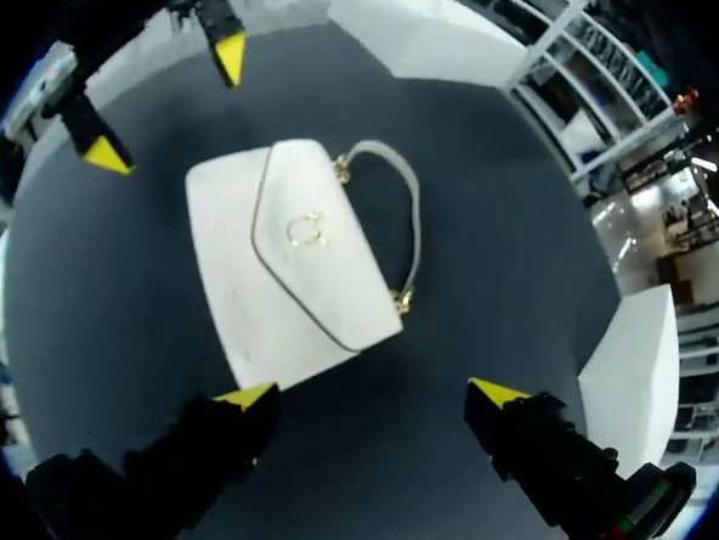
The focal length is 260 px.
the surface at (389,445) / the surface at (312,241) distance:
200 mm
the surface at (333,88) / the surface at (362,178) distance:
184 mm
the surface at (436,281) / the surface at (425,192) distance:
109 mm
